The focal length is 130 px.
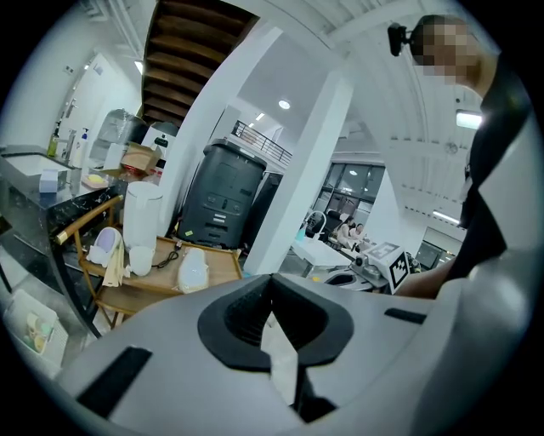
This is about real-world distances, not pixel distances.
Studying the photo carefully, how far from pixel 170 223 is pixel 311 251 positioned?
1.321 metres

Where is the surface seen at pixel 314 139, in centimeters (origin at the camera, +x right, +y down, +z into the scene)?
(34.2, -58.4, 87.1)

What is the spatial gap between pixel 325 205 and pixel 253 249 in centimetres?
628.7

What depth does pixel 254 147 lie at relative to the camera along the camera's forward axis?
5.403 meters

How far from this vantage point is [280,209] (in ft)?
3.259

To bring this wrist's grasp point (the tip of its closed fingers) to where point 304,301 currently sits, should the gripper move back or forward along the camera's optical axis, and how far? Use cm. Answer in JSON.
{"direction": "back", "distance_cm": 3.8}

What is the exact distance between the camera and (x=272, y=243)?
0.965 meters

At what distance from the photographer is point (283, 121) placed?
4528 mm

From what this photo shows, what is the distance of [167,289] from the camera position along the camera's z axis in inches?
12.43

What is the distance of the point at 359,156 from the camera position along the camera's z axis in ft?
16.488

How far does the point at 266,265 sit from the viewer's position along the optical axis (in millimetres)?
1011

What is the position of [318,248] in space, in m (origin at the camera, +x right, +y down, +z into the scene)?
(0.469, 0.323, 1.187)

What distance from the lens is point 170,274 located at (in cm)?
38.3

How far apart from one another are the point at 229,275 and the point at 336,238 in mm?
3076

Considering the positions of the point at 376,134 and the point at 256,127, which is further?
the point at 256,127

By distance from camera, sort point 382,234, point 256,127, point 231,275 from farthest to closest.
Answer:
point 256,127 → point 382,234 → point 231,275

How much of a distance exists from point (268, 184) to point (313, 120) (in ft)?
2.661

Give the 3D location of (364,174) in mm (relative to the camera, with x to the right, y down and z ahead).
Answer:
(4573, -2001, 5270)

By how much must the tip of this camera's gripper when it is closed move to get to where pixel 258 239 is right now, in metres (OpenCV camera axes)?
(-0.110, 0.164, 1.008)

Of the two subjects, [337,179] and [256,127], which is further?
[337,179]

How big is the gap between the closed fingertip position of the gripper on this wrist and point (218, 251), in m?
0.642

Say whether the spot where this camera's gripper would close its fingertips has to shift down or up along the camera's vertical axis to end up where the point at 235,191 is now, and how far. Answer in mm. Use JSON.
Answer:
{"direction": "up", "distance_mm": 259}

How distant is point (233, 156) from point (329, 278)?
1036 mm

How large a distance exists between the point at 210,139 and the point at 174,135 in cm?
74.9

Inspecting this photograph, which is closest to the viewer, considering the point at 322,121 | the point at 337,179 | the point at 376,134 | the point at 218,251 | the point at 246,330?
the point at 246,330

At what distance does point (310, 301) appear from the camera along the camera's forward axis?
6.8 cm
